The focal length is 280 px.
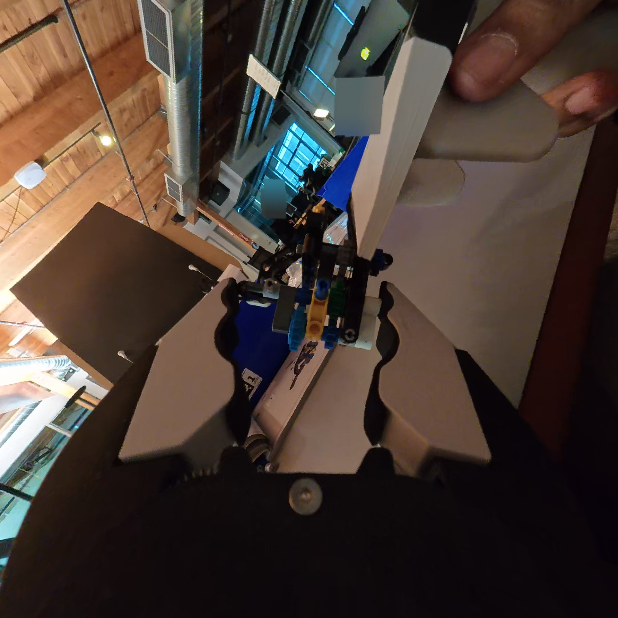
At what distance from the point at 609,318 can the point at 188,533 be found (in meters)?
0.155

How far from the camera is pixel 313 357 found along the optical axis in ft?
1.051

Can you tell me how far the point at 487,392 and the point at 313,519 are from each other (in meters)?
0.055

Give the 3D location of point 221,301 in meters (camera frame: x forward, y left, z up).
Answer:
(0.111, 0.035, 0.003)

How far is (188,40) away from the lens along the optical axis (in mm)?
2669

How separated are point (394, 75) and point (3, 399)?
6301 mm

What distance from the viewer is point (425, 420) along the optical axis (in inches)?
2.65

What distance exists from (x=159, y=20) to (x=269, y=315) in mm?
3419

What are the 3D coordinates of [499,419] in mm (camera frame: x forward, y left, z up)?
(68, -46, -27)

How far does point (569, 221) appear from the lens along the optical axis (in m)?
0.146

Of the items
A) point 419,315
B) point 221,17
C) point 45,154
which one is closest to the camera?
point 419,315

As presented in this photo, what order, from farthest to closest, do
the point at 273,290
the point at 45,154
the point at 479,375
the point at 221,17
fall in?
1. the point at 221,17
2. the point at 45,154
3. the point at 273,290
4. the point at 479,375

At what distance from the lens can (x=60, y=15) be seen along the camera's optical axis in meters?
2.449

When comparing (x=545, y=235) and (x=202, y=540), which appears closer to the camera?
(x=202, y=540)

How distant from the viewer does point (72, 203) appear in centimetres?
389.1

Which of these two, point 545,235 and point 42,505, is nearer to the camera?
point 42,505

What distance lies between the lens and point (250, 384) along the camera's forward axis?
15.39 inches

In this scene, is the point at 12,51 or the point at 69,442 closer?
the point at 69,442

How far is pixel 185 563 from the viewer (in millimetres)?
43

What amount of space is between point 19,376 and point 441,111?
6.147m

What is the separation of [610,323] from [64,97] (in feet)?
14.320

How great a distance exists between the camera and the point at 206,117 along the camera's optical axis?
4.953 m

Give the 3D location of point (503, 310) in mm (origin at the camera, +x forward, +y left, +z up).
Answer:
(146, -102, -1)
